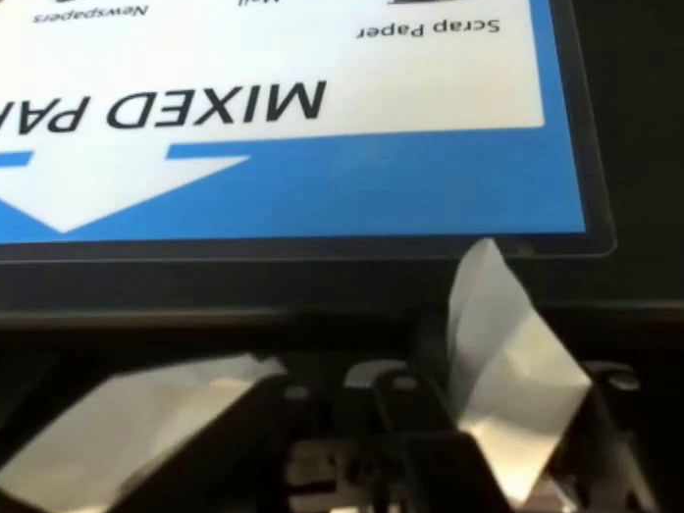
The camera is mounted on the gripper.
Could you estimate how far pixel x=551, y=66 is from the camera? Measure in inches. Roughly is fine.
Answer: 9
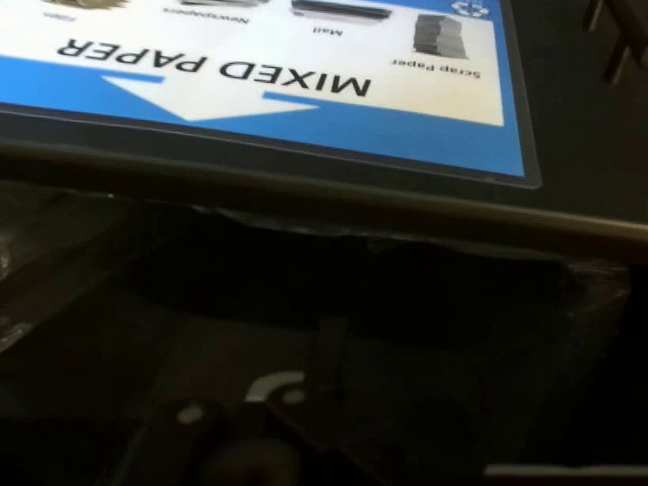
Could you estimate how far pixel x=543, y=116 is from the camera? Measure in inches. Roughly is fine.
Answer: 11
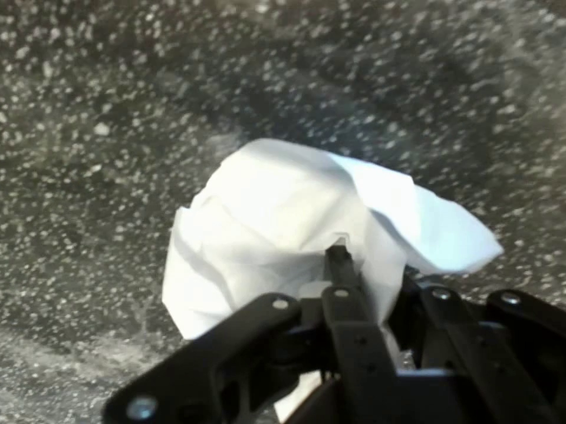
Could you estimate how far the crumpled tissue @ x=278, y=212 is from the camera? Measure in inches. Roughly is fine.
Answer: 6
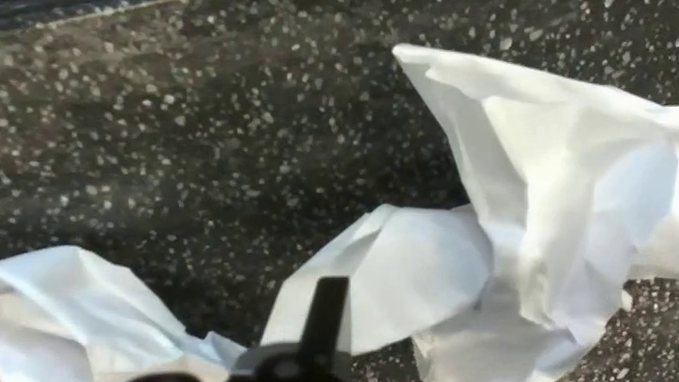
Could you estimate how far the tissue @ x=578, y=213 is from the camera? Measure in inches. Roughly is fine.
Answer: 6
